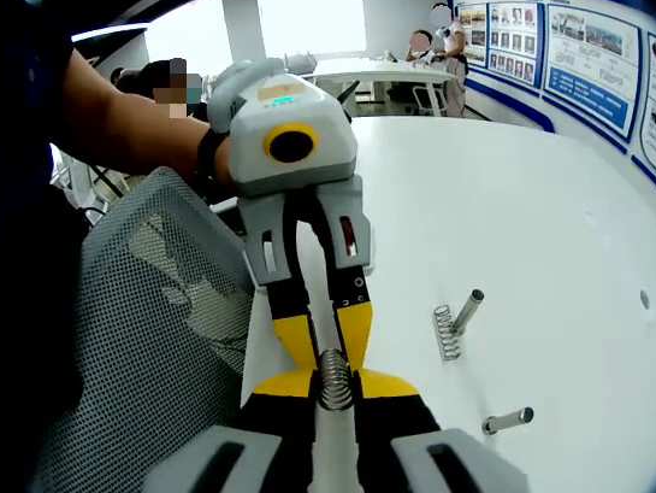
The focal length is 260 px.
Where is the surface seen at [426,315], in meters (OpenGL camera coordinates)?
(0.094, -0.065, -0.224)

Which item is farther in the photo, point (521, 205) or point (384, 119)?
point (384, 119)

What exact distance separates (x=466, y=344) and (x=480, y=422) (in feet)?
0.250

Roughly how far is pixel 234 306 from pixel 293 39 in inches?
169.67

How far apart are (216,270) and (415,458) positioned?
0.260m

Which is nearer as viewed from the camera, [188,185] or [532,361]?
[532,361]

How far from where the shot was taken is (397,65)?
6.376 feet

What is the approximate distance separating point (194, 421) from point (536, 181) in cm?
63.7

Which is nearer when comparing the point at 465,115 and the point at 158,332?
the point at 158,332

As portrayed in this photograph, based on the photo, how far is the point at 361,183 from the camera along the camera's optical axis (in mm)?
164

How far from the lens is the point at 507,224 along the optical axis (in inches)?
11.59

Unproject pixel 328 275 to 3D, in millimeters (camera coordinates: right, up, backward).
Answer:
(0, -18, -155)

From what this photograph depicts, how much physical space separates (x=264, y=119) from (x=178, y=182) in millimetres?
173

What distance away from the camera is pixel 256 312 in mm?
249

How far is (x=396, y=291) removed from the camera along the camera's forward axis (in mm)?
247

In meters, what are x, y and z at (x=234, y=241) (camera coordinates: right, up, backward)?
(-0.109, 0.006, -0.283)

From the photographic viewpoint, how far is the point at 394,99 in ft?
6.988

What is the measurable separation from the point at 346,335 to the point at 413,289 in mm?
135

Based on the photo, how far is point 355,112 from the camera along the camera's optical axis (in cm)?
238.8

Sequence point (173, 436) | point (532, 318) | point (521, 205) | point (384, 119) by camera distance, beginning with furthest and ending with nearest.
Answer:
point (384, 119) → point (521, 205) → point (532, 318) → point (173, 436)

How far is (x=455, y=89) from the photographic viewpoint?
180.3 centimetres

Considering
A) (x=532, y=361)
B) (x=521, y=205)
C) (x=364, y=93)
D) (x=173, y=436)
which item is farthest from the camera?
(x=364, y=93)

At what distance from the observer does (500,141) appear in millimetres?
501
